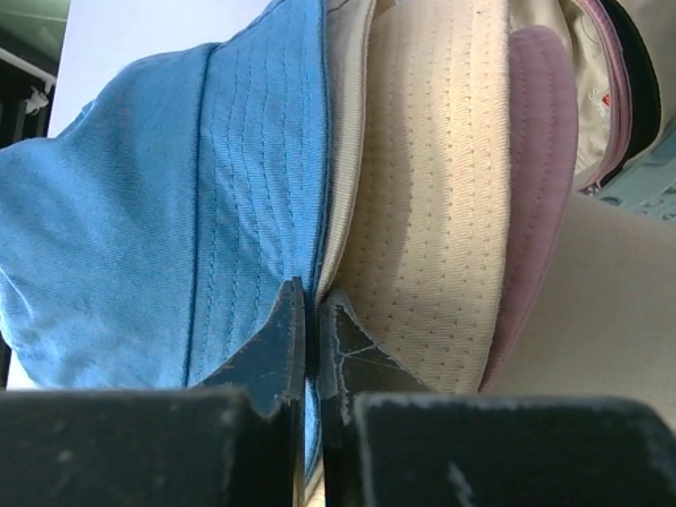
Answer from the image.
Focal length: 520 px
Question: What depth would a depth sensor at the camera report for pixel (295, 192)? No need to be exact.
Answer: 5 inches.

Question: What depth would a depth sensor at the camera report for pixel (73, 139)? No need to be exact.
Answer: 6 inches.

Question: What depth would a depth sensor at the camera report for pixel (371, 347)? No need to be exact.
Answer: 4 inches.

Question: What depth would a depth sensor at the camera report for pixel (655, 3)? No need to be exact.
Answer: 11 inches.

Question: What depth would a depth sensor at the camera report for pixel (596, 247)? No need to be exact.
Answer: 7 inches.

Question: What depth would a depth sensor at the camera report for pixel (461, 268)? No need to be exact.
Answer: 5 inches.

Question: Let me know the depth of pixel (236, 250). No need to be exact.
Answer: 6 inches.

